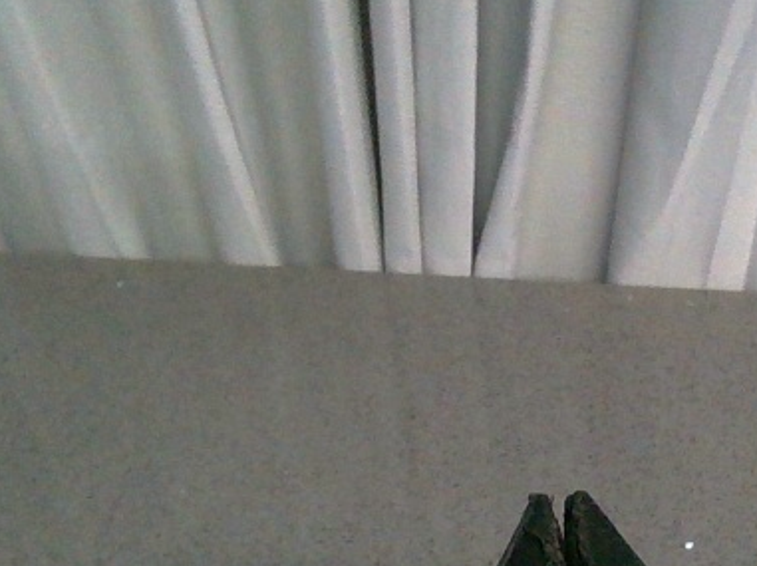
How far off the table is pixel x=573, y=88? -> 152 millimeters
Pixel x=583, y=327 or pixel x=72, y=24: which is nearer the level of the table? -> Pixel x=583, y=327
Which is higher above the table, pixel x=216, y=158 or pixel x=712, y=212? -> Pixel x=216, y=158
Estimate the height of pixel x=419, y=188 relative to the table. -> 77 millimeters
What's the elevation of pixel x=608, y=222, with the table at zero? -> 47 millimeters
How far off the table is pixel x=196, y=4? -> 205 millimeters
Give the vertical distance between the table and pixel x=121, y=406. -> 0 millimeters
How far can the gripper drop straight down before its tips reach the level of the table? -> 238 millimeters
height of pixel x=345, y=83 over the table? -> 155 millimeters
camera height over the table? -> 313 millimeters
